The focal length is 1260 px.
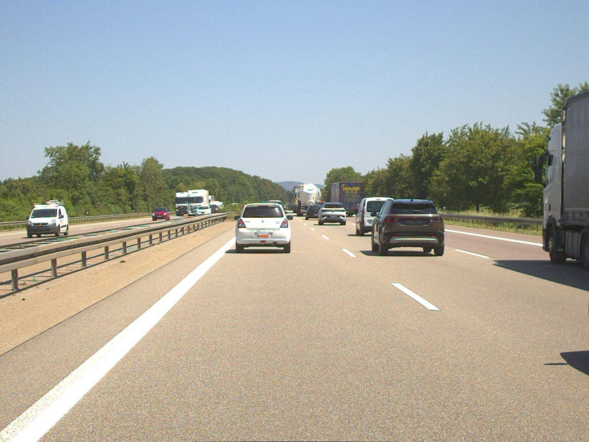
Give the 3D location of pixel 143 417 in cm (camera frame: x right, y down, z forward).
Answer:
(-109, 140, 907)

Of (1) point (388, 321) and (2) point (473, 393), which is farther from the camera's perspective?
(1) point (388, 321)

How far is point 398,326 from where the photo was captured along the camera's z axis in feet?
51.1

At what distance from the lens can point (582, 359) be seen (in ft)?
40.9

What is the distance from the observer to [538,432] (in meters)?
8.42

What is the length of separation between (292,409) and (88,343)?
4.86m

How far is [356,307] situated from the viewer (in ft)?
61.1

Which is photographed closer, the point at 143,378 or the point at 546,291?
the point at 143,378

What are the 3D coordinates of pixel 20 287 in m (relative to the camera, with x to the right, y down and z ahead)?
(-4.86, 1.17, 22.36)

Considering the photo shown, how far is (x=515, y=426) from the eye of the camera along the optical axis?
28.4ft

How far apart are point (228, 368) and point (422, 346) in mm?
2766

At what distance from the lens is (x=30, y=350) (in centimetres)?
1299

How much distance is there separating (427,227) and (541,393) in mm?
24902

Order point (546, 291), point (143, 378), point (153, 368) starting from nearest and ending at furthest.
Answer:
point (143, 378) → point (153, 368) → point (546, 291)

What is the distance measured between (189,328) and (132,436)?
23.2ft

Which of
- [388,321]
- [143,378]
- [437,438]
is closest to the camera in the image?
[437,438]

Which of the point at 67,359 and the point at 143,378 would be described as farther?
the point at 67,359

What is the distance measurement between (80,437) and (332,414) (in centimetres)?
187

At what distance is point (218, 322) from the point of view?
16.0 m

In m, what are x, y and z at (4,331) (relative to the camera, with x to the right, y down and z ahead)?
(-3.43, 1.29, 14.88)

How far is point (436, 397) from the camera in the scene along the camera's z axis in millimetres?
9988

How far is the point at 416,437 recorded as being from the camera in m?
8.28

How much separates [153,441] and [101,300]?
11.5m
